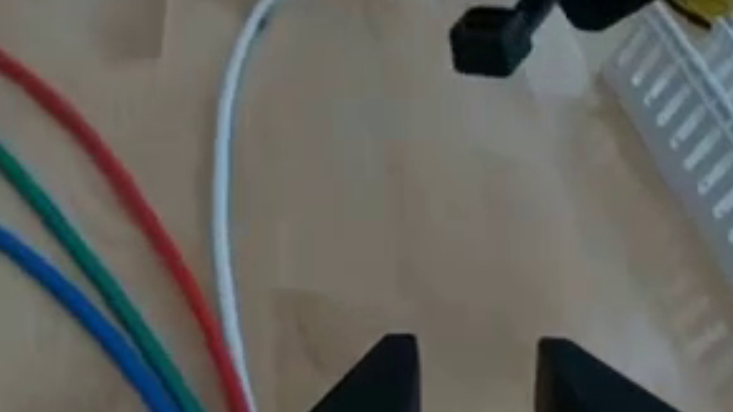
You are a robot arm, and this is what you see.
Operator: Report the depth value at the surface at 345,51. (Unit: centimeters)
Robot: 35.3 centimetres
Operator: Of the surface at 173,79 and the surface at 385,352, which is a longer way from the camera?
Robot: The surface at 173,79
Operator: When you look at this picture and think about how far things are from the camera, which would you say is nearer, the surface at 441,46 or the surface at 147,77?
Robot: The surface at 147,77
